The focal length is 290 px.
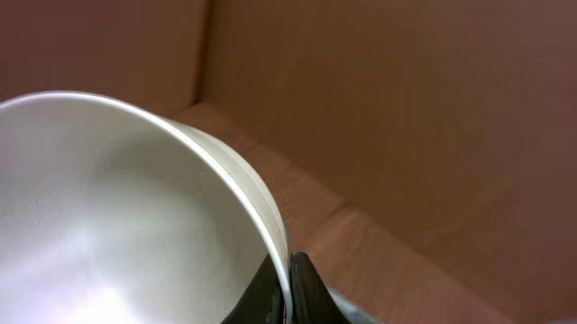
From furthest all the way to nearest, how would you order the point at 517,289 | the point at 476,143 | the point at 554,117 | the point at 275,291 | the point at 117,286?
the point at 517,289
the point at 476,143
the point at 554,117
the point at 117,286
the point at 275,291

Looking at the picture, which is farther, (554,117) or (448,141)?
(448,141)

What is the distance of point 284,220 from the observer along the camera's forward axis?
477 mm

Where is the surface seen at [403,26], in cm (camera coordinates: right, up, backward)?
(15.6, 17.8, -38.6)

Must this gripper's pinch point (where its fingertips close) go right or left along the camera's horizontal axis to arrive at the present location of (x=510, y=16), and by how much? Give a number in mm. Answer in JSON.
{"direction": "right", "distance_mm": 251}

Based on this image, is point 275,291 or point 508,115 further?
point 508,115

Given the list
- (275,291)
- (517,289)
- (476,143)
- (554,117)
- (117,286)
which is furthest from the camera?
(517,289)

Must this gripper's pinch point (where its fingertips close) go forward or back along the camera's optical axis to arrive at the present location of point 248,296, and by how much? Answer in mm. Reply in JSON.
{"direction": "back", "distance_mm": 31}

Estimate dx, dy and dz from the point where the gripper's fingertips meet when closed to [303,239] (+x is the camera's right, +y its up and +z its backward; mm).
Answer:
(28, -90, -367)

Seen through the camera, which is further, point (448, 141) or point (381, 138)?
point (381, 138)

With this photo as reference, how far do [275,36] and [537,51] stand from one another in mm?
352

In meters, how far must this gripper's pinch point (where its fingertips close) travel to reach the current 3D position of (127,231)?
0.073

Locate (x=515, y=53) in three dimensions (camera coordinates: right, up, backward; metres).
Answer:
(0.265, 0.124, -0.335)

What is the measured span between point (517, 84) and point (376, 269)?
1.045 feet

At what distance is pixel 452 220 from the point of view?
1.571 feet

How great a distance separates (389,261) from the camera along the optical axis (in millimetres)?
480

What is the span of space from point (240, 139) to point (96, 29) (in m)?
0.291

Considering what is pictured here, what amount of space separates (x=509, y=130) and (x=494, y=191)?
0.313ft

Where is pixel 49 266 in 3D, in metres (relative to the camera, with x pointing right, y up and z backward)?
(-0.093, -0.042, -0.114)

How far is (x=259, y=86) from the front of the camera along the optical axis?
550 millimetres

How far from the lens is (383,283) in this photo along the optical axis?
0.447 m

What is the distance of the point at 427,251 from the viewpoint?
51.7 centimetres

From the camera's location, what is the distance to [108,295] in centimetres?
12.2

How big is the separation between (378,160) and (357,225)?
119 millimetres

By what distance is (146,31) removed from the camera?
428 mm

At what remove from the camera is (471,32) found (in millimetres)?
349

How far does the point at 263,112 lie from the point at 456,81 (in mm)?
329
